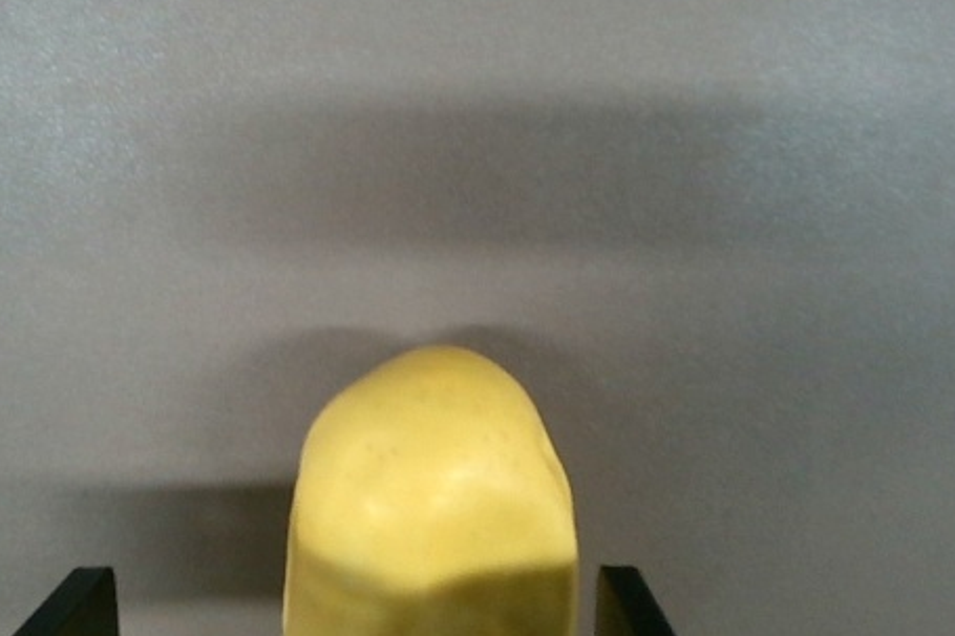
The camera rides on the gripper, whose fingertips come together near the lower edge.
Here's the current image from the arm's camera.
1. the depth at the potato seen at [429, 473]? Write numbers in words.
Twelve centimetres
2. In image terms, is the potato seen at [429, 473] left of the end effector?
No
